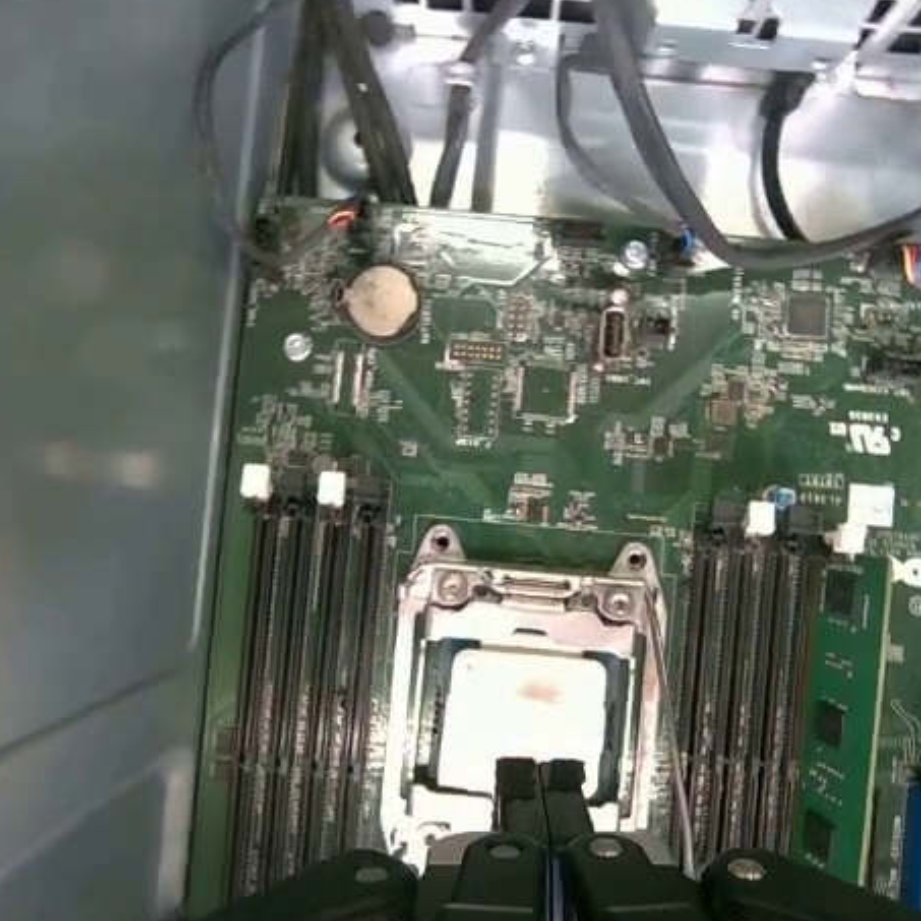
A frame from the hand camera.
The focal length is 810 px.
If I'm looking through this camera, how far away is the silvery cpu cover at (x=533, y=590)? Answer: 22.4 cm.
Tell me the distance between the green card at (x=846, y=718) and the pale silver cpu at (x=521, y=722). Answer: 8.4 cm.
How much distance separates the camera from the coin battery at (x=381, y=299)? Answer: 22.7 cm.
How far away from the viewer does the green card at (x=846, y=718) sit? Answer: 20.5 cm.
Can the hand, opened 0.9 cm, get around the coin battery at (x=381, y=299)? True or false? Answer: False.
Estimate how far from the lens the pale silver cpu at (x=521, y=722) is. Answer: 22.0 cm.
